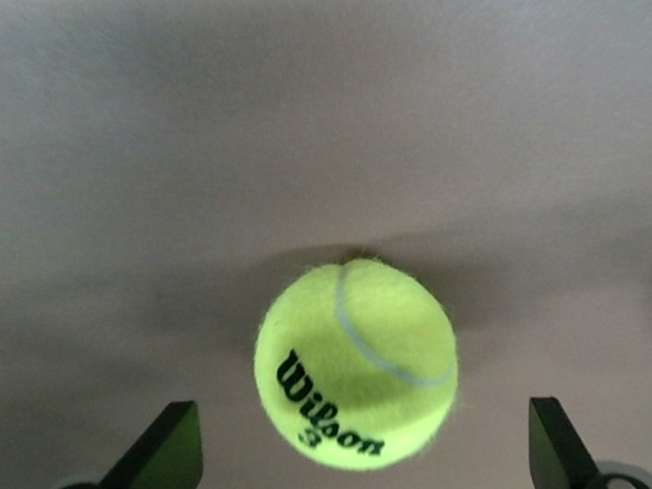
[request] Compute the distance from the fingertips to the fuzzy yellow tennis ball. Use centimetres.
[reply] Close to 1.5 cm.
